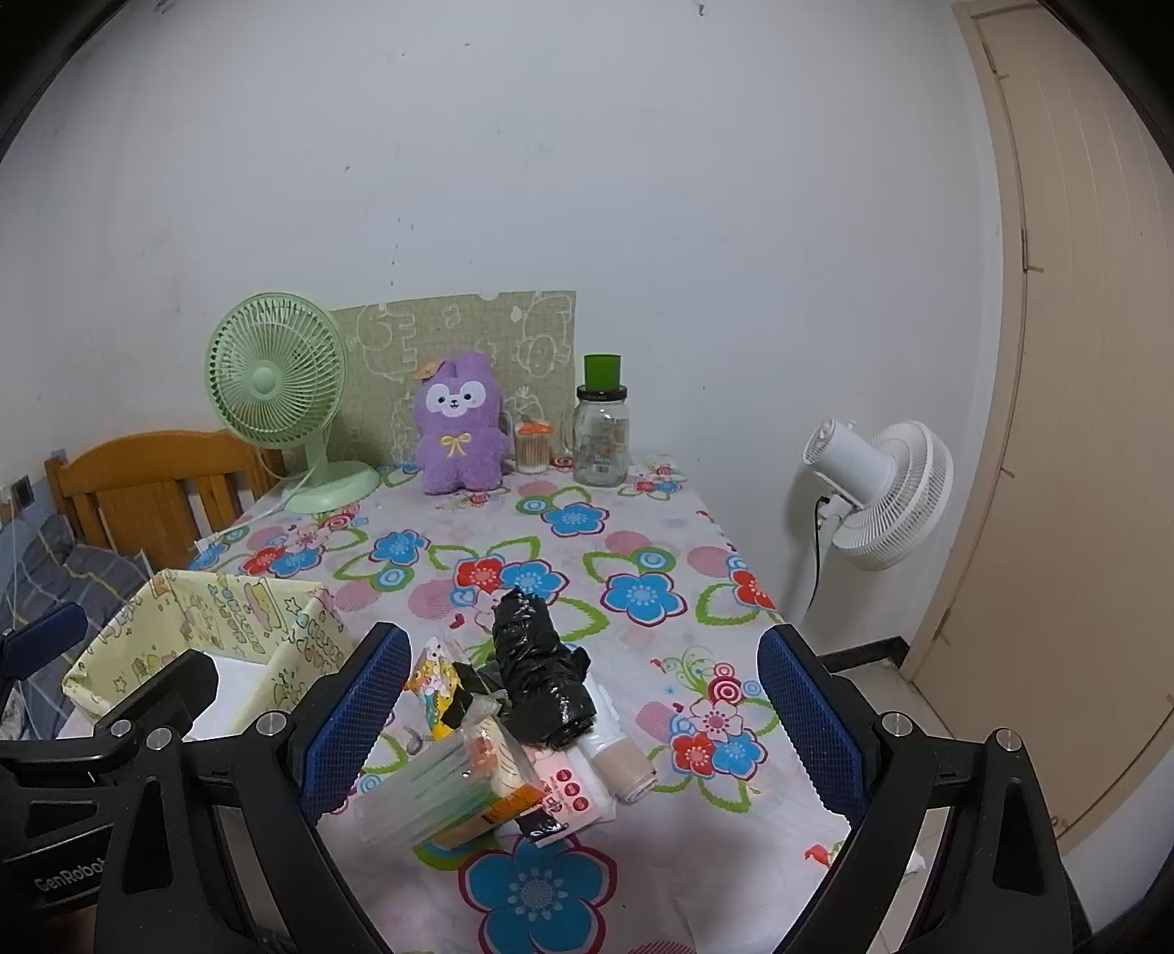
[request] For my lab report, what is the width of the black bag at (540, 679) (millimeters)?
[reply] 54 mm
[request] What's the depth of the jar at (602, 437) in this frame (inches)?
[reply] 24.7 in
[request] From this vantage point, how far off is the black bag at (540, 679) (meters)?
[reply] 0.240 m
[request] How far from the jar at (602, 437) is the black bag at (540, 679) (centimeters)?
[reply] 43.4 cm
